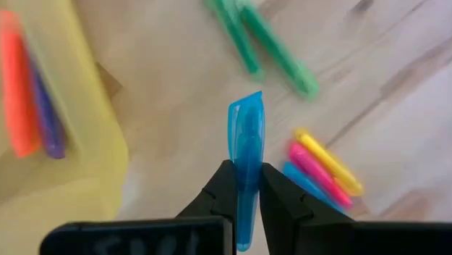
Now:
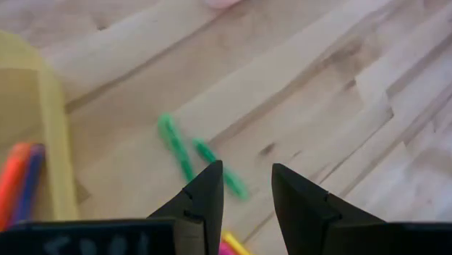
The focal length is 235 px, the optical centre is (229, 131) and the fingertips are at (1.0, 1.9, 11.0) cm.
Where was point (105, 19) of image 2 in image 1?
out of view
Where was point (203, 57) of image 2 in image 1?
out of view
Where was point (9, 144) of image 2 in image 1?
out of view
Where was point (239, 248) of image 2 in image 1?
[321, 152]
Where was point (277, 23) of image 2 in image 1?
out of view
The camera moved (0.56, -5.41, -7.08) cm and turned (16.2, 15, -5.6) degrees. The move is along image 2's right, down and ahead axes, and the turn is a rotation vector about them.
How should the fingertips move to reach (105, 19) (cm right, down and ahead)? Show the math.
Match in image 1: out of view, so can't triangulate
Depth by eye ≈ 19.3 cm
Right of the camera ≈ -10.3 cm
Down from the camera ≈ -9.4 cm
From the fingertips = (right, down, depth) − fingertips = (-10.3, -9.4, 19.3) − (1.0, 1.9, 11.0) = (-11.3, -11.3, 8.3) cm
Is that point where the fingertips would close? no
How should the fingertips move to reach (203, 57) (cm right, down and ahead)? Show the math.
Match in image 1: out of view, so can't triangulate
Depth by eye ≈ 22.7 cm
Right of the camera = (x − centre x) × depth / focal length = (203 − 229) × 22.7 / 235 = -2.5 cm
Down from the camera = (y − centre y) × depth / focal length = (57 − 131) × 22.7 / 235 = -7.1 cm
From the fingertips = (right, down, depth) − fingertips = (-2.5, -7.1, 22.7) − (1.0, 1.9, 11.0) = (-3.5, -9.0, 11.7) cm
Is that point where the fingertips would close? no
